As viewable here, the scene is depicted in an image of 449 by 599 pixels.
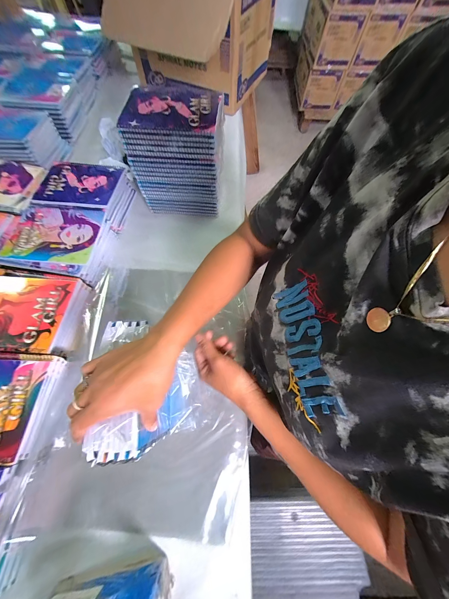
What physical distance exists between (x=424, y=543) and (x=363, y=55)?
251.8 centimetres

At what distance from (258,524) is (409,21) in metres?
2.838

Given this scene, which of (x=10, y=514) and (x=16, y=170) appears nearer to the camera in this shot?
(x=10, y=514)

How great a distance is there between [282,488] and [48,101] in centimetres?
145.8

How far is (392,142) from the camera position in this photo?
0.159 meters

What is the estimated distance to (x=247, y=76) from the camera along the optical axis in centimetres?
78.5

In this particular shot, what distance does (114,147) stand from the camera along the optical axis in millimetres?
681

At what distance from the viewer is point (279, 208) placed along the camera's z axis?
0.826 ft

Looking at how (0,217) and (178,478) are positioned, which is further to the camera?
(0,217)

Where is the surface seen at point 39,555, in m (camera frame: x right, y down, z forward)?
(-0.285, 0.394, 0.336)

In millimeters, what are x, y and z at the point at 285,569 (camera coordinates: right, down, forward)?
(175, 774, 626)

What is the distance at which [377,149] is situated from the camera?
0.536 feet

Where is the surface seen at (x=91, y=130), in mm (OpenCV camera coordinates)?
(-485, -614, 796)

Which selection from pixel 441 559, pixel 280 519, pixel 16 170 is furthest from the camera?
pixel 280 519

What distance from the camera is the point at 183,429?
0.412 m

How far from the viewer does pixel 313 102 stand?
1.785 meters

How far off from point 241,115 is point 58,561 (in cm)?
124.3

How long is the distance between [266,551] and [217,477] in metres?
0.525

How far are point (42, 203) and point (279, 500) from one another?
3.554 feet

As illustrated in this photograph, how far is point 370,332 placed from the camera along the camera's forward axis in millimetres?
163

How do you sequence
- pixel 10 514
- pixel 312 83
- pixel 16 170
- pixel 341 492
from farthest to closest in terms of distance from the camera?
1. pixel 312 83
2. pixel 16 170
3. pixel 10 514
4. pixel 341 492

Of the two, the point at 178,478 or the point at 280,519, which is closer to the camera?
the point at 178,478

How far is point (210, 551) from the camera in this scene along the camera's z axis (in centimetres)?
34.2
